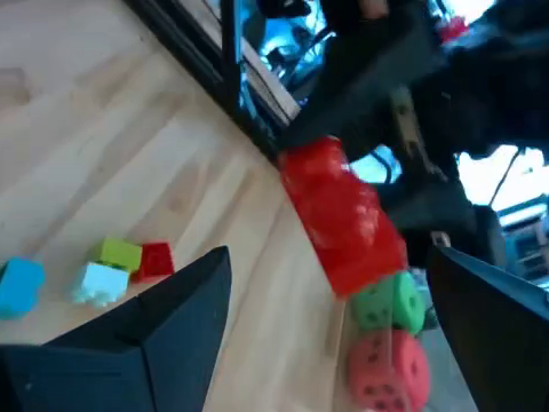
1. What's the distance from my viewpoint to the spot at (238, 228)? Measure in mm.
459 mm
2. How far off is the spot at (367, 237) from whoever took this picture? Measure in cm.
14.0 cm
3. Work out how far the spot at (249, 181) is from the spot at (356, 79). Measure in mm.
363 mm
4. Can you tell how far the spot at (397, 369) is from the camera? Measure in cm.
44.1 cm
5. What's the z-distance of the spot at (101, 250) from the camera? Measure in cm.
30.0 cm
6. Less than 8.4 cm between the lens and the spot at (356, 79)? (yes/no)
no
